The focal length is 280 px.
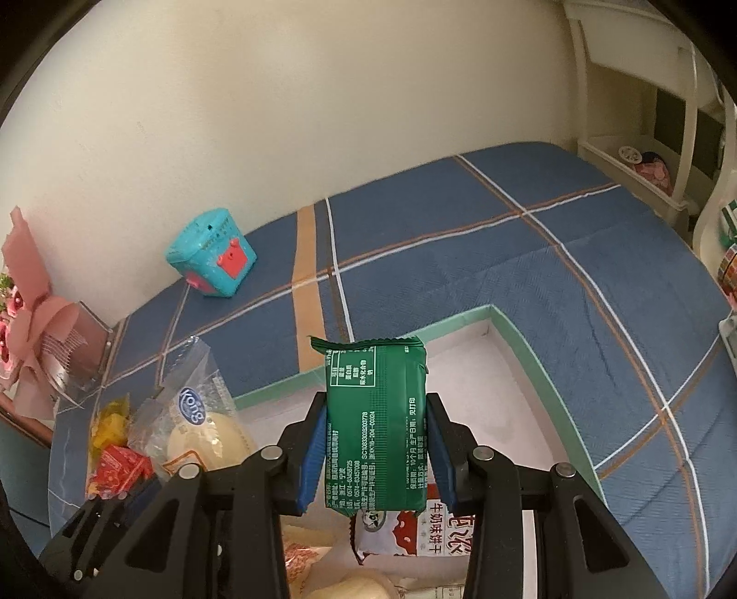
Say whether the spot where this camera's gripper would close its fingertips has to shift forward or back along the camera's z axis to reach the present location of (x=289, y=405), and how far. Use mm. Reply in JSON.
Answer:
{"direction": "forward", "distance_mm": 65}

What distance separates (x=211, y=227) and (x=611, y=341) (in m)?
0.385

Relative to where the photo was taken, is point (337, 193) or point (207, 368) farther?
point (337, 193)

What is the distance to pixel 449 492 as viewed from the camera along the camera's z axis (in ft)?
0.222

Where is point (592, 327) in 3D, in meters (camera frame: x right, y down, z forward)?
(0.160, 0.003, 0.162)

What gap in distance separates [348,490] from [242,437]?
0.063 metres

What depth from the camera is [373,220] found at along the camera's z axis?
30.0 cm

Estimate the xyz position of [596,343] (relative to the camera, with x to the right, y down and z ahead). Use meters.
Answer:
(0.158, 0.014, 0.155)

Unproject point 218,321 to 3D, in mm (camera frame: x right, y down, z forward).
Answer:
(-173, -2, 283)

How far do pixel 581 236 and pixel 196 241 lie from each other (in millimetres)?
389

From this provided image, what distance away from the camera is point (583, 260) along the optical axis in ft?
0.634

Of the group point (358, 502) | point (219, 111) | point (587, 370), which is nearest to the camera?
point (358, 502)

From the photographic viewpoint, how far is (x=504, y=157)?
32.2 centimetres

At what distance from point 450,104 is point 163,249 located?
487 mm

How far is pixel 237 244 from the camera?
0.978 feet

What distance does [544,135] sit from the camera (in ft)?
1.096

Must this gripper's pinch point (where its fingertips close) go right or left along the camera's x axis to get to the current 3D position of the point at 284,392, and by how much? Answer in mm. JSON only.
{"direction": "left", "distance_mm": 63}

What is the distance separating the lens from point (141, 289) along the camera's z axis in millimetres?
384

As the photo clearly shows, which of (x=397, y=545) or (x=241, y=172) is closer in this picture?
(x=397, y=545)

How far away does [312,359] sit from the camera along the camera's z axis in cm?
21.7

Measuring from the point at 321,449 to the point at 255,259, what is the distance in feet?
0.972

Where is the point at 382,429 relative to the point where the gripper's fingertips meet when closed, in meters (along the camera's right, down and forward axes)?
(0.002, 0.005, -0.024)

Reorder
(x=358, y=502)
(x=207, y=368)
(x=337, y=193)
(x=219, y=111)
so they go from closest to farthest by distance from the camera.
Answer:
(x=358, y=502) < (x=207, y=368) < (x=219, y=111) < (x=337, y=193)

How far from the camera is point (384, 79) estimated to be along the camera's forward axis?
0.857 ft

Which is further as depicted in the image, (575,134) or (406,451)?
(575,134)

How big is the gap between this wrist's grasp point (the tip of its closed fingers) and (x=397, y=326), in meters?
0.090

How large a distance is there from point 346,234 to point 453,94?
0.854 ft
